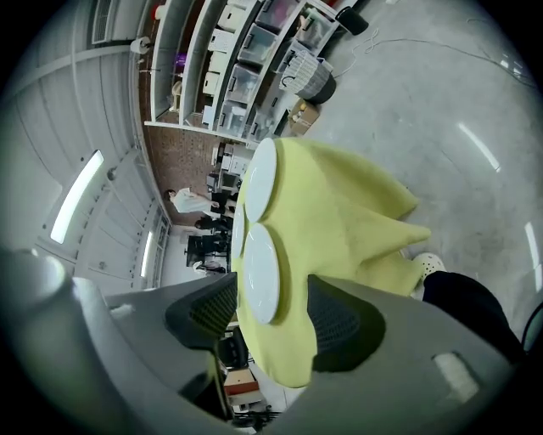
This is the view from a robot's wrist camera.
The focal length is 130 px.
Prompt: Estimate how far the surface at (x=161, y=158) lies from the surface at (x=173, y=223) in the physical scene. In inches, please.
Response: 127.8 in

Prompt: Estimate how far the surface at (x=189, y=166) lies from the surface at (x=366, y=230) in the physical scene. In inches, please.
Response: 130.8 in

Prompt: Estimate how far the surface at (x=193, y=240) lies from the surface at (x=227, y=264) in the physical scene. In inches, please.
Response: 63.9 in

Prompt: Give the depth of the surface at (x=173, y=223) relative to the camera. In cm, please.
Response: 449.8 cm

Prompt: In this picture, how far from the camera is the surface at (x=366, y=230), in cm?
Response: 8.5 cm

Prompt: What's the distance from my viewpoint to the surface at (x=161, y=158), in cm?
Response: 219.6 cm

